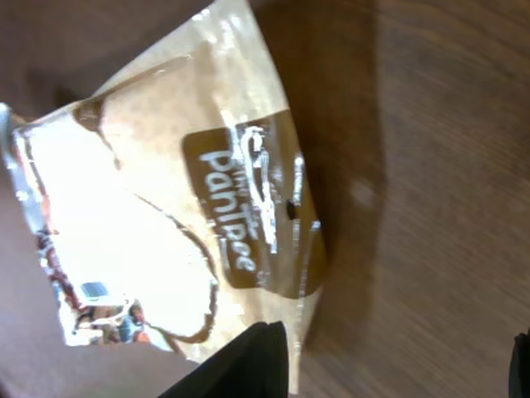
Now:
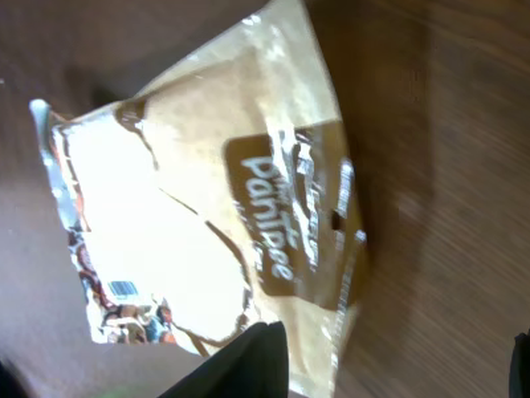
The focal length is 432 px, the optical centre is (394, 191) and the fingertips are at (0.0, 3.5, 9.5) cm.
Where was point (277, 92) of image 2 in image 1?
[231, 85]
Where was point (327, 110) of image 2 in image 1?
[278, 102]
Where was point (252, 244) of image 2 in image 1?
[215, 238]
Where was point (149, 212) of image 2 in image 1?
[114, 211]
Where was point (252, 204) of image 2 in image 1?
[212, 198]
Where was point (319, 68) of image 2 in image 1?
[266, 60]
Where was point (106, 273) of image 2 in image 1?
[77, 277]
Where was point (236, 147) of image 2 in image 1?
[193, 142]
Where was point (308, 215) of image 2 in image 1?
[266, 206]
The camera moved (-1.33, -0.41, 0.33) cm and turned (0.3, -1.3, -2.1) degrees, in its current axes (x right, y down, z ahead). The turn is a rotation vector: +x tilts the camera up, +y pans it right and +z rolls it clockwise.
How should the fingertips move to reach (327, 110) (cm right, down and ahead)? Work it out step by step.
Match in image 1: (278, 102)
Lens distortion: small
With the camera's turn undone = (278, 102) rotated by (-0.3, 1.3, 2.1) degrees = (292, 101)
Shift in x = 292 - 327 = -35 px
Pixels from centre = 292 - 394 = -102 px
Depth = (focal length · move right - pixels from centre · move ahead) / shift = (432 · (-1.33) - (-102) · 0.33) / (-35) = (-574.56 - (-33.66)) / (-35) = -540.9 / (-35) = 15.5 cm
Right of the camera = (x - centre x) · depth / focal length = (327 - 394) · 15.5 / 432 = -2.4 cm
Down from the camera = (y - centre y) · depth / focal length = (110 - 191) · 15.5 / 432 = -2.9 cm
From the fingertips = (right, down, depth) - fingertips = (-2.4, -2.9, 15.5) - (0.0, 3.5, 9.5) = (-2.4, -6.4, 6.0) cm
Between the fingers? no
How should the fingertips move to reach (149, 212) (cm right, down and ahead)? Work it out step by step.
Match in image 1: (114, 211)
Lens distortion: small
With the camera's turn undone = (114, 211) rotated by (-0.3, 1.3, 2.1) degrees = (127, 203)
Shift in x = 127 - 149 = -22 px
Pixels from centre = 127 - 394 = -267 px
Depth = (focal length · move right - pixels from centre · move ahead) / shift = (432 · (-1.33) - (-267) · 0.33) / (-22) = (-574.56 - (-88.11)) / (-22) = -486.45 / (-22) = 22.1 cm
Right of the camera ≈ -12.7 cm
Down from the camera ≈ 1.1 cm
From the fingertips = (right, down, depth) - fingertips = (-12.7, 1.1, 22.1) - (0.0, 3.5, 9.5) = (-12.7, -2.4, 12.6) cm
Between the fingers? no
